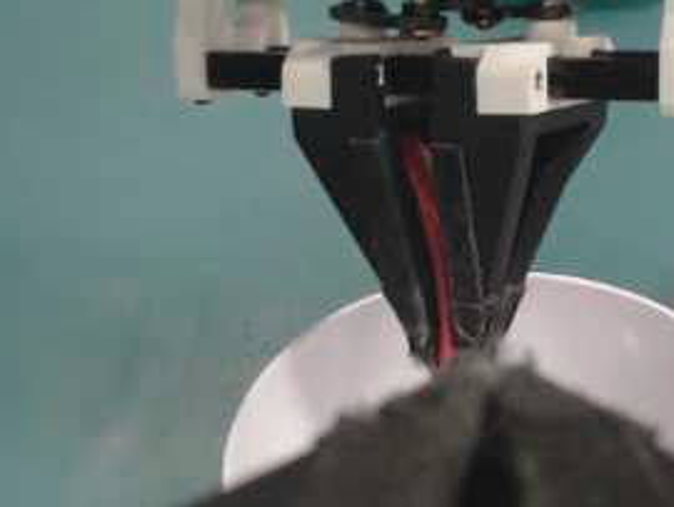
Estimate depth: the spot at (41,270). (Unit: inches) It's 22.6 in away.
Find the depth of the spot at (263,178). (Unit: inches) I'd estimate 23.9 in.
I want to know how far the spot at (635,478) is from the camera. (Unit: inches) It's roughly 3.1 in from the lens.
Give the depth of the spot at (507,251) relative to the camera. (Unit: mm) Roughly 350 mm from the viewpoint.
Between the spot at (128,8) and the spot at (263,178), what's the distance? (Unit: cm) About 13.8 cm, straight-line.
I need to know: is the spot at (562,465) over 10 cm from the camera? no
